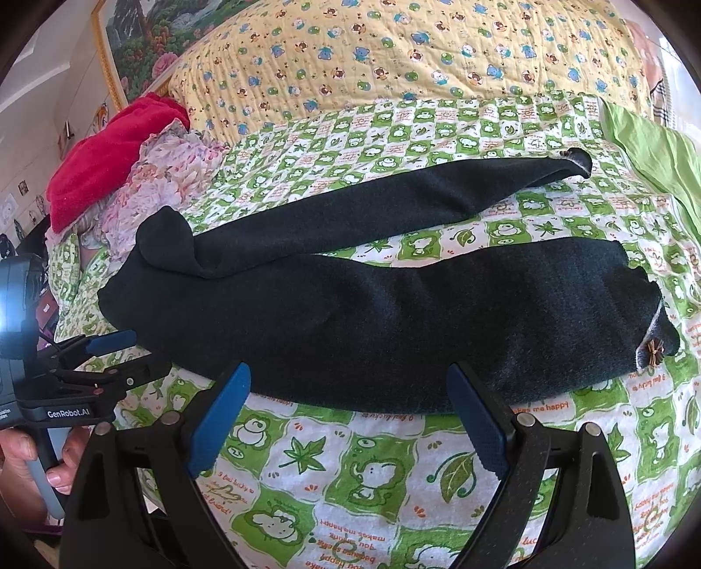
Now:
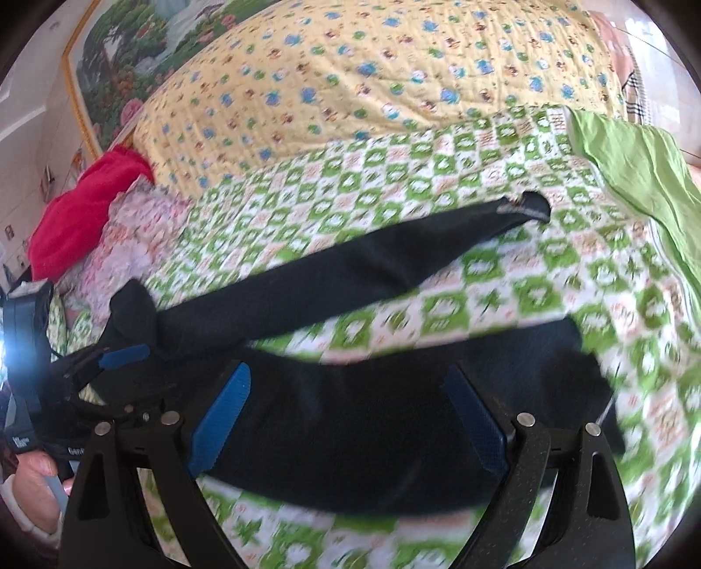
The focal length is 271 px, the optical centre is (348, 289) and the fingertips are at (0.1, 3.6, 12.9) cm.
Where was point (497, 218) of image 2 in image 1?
[549, 163]
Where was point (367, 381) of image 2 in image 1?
[444, 282]
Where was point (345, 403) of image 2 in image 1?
[426, 298]
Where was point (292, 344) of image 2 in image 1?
[357, 255]
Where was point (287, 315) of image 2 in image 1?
[346, 232]
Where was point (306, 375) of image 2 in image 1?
[378, 277]
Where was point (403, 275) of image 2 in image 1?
[466, 201]
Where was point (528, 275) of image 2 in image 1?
[574, 215]
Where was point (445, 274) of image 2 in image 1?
[503, 207]
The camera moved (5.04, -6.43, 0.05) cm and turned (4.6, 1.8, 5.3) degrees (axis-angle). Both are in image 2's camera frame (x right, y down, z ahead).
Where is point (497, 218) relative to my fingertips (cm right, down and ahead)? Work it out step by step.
Same point in image 1: (549, 163)
Lens distortion: too large to triangulate
Depth ≈ 20.9 cm
Right of the camera ≈ 13.3 cm
Down from the camera ≈ -6.3 cm
From the fingertips = (right, down, depth) - fingertips = (13.3, -6.3, 20.9) - (0.1, 3.6, 12.9) = (13.2, -9.9, 8.0) cm
If I closed now, would that point be between the fingertips? no
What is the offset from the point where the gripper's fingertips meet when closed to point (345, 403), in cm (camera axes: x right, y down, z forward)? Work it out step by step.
Same point in image 1: (426, 298)
Lens distortion: too large to triangulate
Depth ≈ 17.9 cm
Right of the camera ≈ -0.2 cm
Down from the camera ≈ 8.1 cm
From the fingertips = (right, down, depth) - fingertips = (-0.2, 8.1, 17.9) - (0.1, 3.6, 12.9) = (-0.3, 4.5, 5.0) cm
If I closed now, would that point be between the fingertips? no
